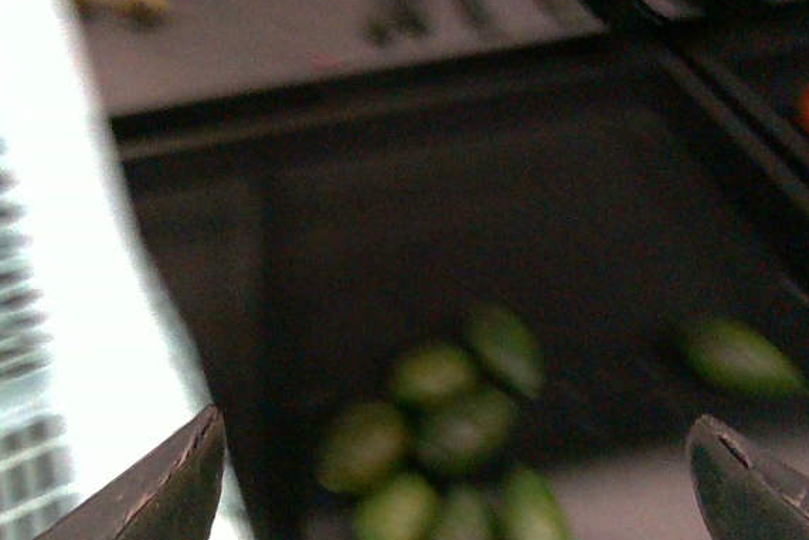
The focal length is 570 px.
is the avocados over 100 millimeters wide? no
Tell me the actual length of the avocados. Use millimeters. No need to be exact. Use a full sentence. The span of the avocados along its longest direction is 99 millimeters.
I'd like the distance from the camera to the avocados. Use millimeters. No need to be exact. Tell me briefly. The avocados appears at a camera distance of 478 millimeters.
